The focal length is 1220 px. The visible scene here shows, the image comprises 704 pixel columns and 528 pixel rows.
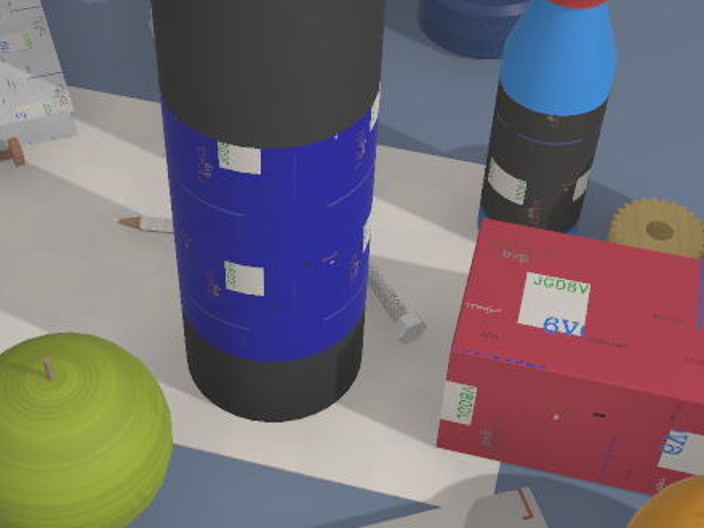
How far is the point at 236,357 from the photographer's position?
18.67 inches

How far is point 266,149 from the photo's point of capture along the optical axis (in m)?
0.392

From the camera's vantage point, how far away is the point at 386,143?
2.048 ft

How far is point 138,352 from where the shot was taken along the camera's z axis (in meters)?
0.524

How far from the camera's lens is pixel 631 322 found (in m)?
0.462

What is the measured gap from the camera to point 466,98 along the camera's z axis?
65.1cm

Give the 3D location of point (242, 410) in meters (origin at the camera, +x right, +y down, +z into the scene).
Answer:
(-0.045, 0.060, 0.499)

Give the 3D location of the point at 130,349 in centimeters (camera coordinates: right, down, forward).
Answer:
(-9.6, 3.7, 52.5)

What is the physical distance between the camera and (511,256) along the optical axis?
0.483m

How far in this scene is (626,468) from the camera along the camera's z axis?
0.475 meters

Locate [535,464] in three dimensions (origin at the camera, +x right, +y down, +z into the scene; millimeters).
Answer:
(73, 80, 488)

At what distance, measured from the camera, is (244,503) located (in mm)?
476
